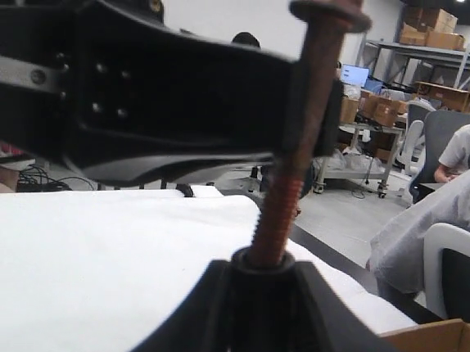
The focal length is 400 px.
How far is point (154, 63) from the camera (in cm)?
12.0
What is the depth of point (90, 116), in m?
0.128
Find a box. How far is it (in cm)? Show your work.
Position in the image: (437, 40)
Opposite edges: (427, 38), (464, 43)
Apparent size = √((464 − 427)² + (43 − 38)²) = 37 px
True size ≈ 49.7 cm
Distance = focal length × true size ÷ apparent size = 400 × 49.7 ÷ 37 = 537.3 cm
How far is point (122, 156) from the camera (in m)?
0.123
